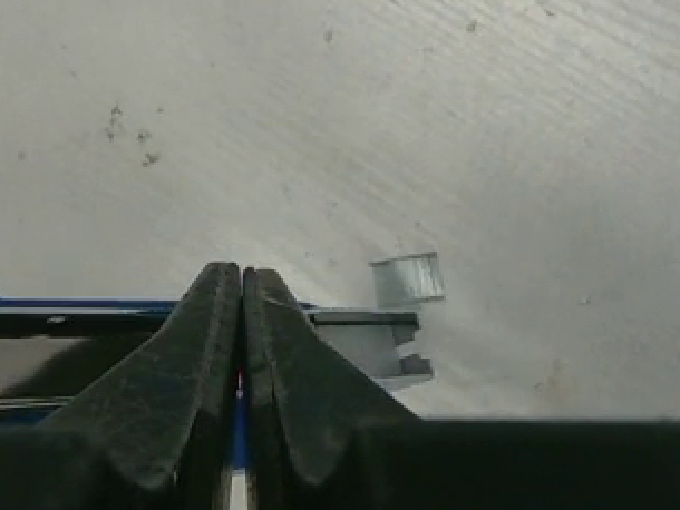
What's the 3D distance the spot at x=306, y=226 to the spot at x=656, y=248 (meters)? 0.092 m
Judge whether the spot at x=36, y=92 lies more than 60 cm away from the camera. no
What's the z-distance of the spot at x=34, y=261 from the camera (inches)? 10.9 in
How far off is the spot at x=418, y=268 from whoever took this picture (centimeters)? 24.6 cm
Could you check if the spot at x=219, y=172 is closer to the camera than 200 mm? no
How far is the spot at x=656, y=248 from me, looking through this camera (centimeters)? 23.0 cm
